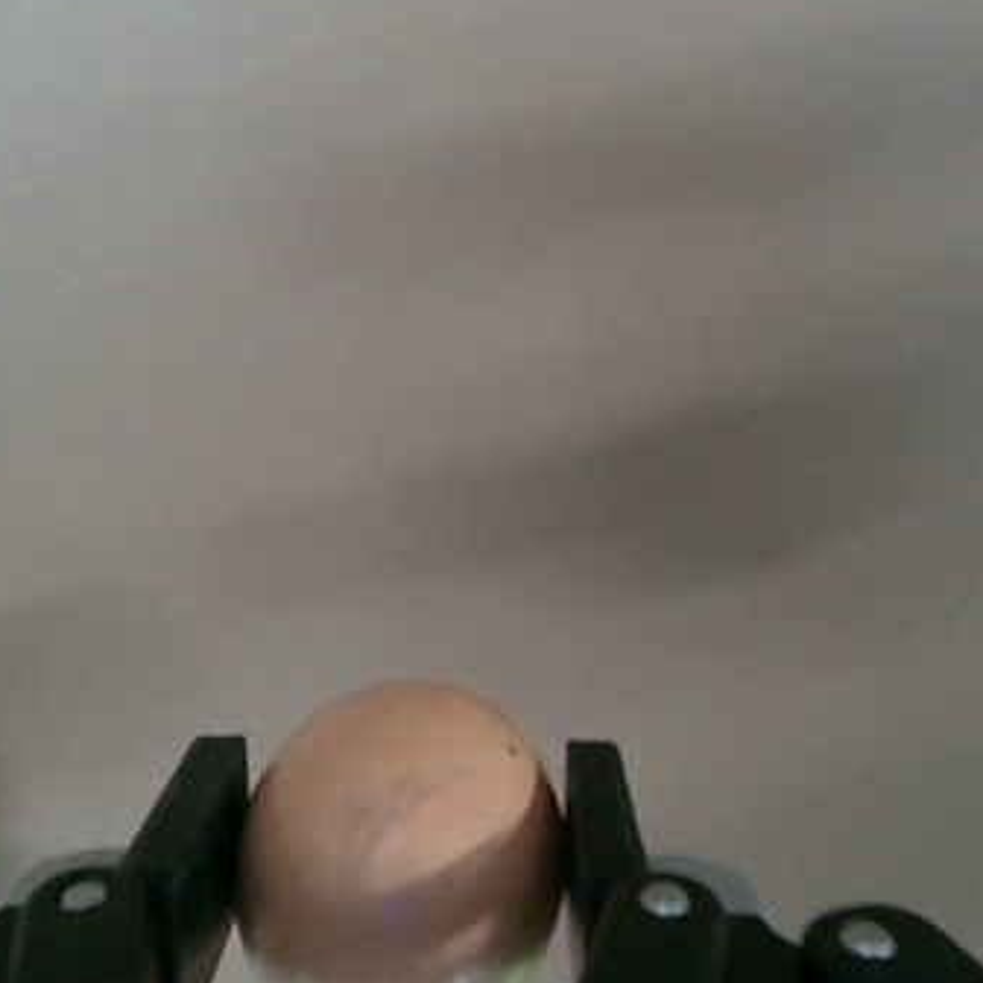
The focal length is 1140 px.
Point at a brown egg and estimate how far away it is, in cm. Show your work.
Pixel: (402, 855)
Edges: (276, 755), (521, 978)
Size in the image = √((521 - 276)² + (978 - 755)²) = 331 px
Real size ≈ 4.0 cm
Distance from the camera = focal length × real size / size in the image = 1140 × 4.0 / 331 = 13.8 cm
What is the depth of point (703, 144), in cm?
26.5
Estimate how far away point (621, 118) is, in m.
0.262
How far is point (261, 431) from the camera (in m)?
0.279
